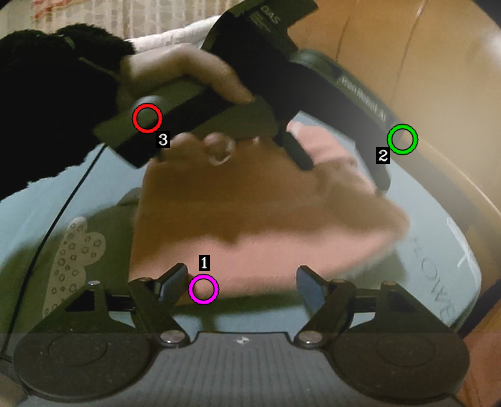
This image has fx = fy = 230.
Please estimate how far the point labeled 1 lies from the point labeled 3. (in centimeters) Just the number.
10.1
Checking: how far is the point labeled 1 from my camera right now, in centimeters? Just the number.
13.4
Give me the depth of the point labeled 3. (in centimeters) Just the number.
10.7
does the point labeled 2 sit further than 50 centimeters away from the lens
No
